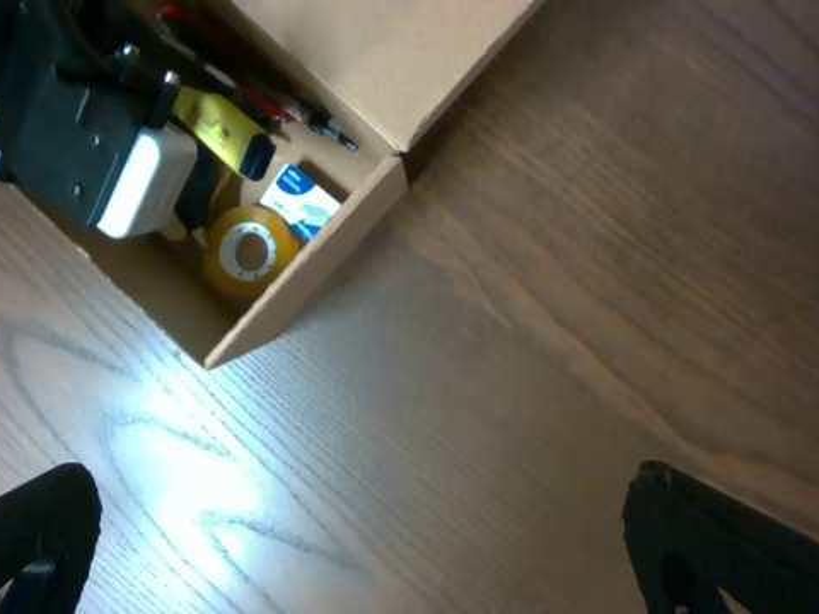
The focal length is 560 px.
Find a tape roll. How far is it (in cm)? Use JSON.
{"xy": [253, 227], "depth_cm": 33.2}
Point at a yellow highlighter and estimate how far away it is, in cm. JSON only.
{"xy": [227, 130], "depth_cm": 27.2}
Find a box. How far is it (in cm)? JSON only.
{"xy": [383, 57], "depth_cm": 23.6}
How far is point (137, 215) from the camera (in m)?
0.187
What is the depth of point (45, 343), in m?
0.380
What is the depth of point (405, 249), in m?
0.342
